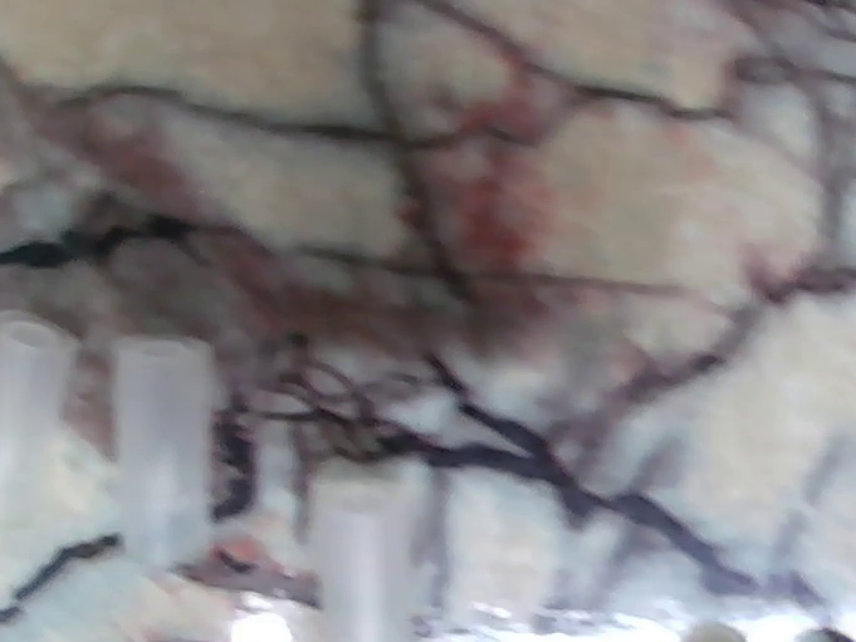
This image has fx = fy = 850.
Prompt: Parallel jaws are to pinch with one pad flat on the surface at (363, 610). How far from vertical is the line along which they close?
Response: 0°

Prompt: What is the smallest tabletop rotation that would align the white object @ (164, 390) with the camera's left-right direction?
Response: 85°

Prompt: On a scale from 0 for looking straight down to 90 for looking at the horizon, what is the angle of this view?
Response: 12°

